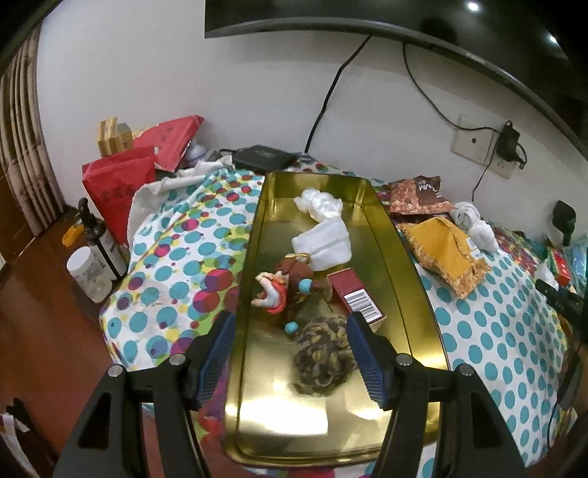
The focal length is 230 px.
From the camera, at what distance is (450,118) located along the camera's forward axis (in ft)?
0.992

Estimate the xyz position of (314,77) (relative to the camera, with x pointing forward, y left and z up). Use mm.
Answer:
(355, -50, 359)

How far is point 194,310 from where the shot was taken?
210mm

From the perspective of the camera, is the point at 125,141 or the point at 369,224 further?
the point at 125,141

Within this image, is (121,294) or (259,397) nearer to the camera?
(259,397)

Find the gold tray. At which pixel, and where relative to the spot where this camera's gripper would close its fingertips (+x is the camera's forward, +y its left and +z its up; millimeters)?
(423, 294), offset (39, -116, -1)

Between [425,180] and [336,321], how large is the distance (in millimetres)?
334

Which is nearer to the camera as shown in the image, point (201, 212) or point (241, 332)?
point (241, 332)

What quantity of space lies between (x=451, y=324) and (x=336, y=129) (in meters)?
0.416

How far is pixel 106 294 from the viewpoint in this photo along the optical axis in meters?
0.369

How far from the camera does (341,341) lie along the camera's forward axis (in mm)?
140

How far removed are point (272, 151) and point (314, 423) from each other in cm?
49.2

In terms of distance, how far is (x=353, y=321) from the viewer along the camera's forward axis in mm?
103

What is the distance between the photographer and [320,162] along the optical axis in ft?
1.579

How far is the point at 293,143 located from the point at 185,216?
0.300 meters

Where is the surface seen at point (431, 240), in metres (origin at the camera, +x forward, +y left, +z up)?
(0.256, -0.187, 0.017)

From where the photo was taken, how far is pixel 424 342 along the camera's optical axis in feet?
0.516

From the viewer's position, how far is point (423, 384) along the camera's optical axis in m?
0.057
